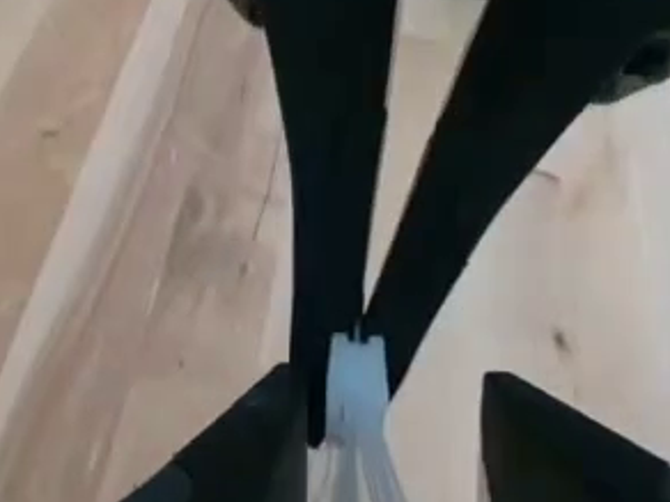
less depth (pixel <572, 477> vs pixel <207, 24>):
pixel <572, 477>
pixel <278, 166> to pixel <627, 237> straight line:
176 mm
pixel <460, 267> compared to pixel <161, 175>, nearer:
pixel <460, 267>
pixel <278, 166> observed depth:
336 mm
